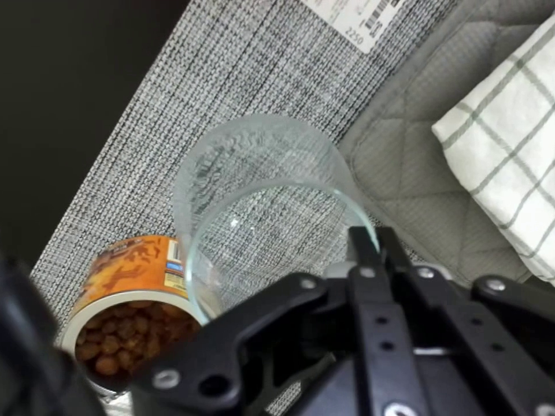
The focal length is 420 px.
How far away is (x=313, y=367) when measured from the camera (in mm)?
121

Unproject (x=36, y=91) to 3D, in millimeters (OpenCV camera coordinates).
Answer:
(-127, -62, 230)

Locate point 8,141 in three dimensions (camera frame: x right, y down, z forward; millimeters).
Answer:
(-147, -37, 238)

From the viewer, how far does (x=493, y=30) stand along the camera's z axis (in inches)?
9.66

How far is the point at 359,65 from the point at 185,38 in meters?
0.10

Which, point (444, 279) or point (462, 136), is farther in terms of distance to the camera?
point (462, 136)

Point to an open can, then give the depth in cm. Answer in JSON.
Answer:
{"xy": [130, 277], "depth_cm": 23.3}

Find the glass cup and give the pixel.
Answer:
(266, 173)

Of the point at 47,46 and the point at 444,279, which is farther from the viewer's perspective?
the point at 47,46

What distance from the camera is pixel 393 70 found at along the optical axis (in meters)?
0.26

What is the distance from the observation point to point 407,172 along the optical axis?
27.7cm

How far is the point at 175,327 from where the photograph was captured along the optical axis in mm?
271

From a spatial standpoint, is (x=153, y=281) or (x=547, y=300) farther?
(x=153, y=281)

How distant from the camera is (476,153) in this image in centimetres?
25.0

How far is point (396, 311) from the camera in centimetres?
10.0

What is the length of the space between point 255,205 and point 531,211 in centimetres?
18.6

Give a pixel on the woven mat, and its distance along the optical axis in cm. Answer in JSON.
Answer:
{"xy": [277, 74], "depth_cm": 24.5}

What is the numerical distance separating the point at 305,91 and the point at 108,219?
144mm

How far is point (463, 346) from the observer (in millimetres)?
89

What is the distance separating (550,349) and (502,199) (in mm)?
187
